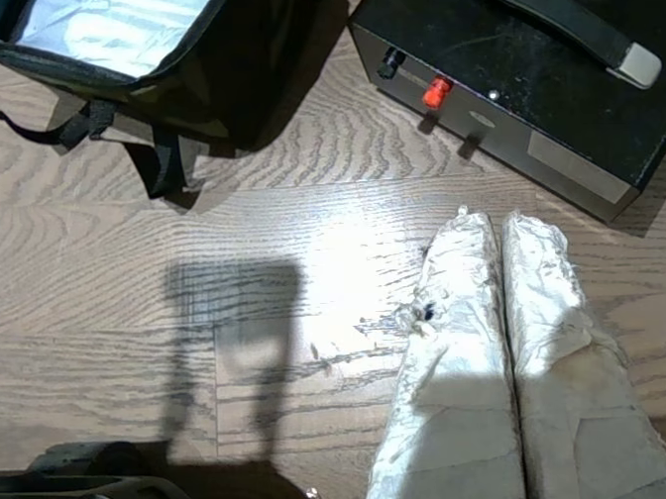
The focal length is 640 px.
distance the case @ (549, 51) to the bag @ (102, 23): 0.489 m
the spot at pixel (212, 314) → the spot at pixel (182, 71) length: 0.246 m
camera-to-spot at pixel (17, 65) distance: 0.561 m
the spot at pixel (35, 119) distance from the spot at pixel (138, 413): 0.338 m
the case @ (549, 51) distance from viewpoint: 0.487 m
